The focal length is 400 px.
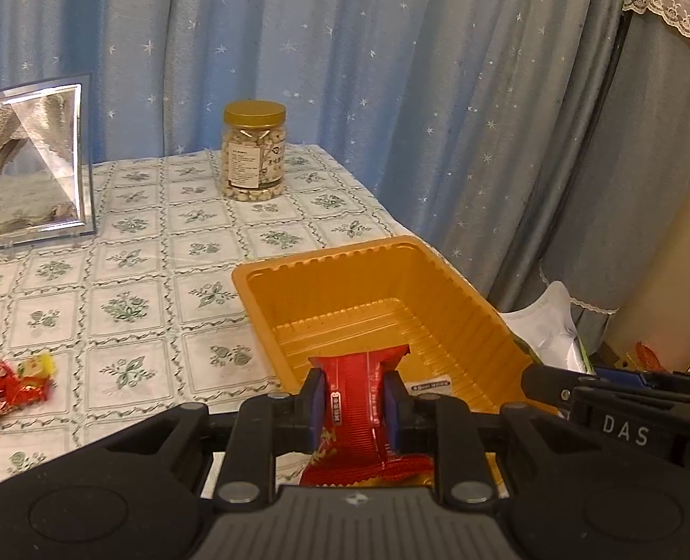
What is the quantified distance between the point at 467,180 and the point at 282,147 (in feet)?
2.767

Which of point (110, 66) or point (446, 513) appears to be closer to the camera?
point (446, 513)

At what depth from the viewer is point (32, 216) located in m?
0.403

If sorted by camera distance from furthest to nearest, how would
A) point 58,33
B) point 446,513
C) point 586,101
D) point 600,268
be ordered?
point 600,268 > point 586,101 > point 58,33 > point 446,513

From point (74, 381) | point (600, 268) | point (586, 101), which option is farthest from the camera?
point (600, 268)

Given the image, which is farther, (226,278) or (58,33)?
(58,33)

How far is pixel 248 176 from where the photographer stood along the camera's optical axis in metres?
0.565

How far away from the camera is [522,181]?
1.193 m

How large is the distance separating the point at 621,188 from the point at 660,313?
61.3cm

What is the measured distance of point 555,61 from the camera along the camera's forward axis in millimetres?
947

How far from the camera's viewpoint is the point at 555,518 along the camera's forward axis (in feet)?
0.158

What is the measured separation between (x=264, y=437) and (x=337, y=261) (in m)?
0.326

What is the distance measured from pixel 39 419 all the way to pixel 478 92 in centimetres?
117.8

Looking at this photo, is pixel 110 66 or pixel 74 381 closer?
pixel 74 381

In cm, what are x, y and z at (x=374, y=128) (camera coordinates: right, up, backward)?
(7.4, 38.9, -96.7)

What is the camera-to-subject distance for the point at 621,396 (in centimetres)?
11.1

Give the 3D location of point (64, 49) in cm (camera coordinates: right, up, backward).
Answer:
(-55.5, 45.2, -53.8)

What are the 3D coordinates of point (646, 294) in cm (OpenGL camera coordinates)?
(117.6, -5.6, -123.2)

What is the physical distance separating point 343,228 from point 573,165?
0.994m

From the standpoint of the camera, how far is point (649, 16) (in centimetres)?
68.8

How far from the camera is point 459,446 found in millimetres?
76

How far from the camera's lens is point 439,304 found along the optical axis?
16.09 inches

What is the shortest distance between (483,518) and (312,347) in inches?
13.20
